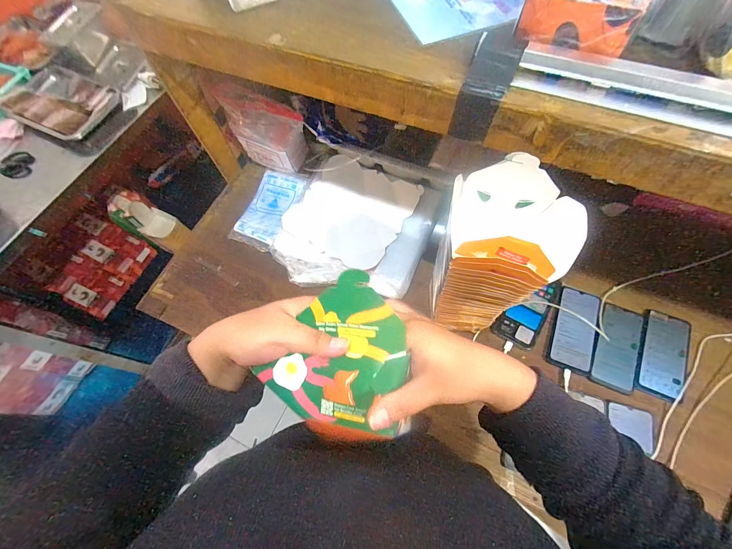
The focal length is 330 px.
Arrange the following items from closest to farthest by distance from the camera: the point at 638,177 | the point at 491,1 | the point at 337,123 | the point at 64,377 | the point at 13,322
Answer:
1. the point at 638,177
2. the point at 491,1
3. the point at 337,123
4. the point at 13,322
5. the point at 64,377

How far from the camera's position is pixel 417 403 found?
25.1 centimetres

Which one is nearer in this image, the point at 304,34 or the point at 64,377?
the point at 304,34

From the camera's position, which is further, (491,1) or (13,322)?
(13,322)

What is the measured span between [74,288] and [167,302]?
88.7cm

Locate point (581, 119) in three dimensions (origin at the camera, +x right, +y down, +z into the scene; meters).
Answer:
(0.221, -0.159, 0.335)

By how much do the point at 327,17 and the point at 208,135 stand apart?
39.7cm

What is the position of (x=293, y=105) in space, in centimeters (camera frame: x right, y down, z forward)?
(-14.6, -34.2, 66.3)

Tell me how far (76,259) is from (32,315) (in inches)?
10.50

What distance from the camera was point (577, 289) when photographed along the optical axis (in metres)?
0.662

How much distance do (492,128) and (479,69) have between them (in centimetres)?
6.3

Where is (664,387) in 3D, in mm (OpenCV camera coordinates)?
(523, 199, 572)

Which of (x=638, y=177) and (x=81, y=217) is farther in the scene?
(x=81, y=217)

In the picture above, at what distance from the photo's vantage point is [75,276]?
128.1 cm

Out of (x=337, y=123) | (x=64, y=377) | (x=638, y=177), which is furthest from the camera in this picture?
(x=64, y=377)

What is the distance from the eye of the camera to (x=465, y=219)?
1.316ft

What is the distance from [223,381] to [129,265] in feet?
4.585

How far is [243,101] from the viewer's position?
629 millimetres

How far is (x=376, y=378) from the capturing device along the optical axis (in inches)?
10.37

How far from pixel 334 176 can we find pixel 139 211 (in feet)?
2.991

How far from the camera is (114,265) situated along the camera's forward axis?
1348 millimetres

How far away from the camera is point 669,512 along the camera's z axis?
24.5 centimetres

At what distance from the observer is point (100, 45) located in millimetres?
912
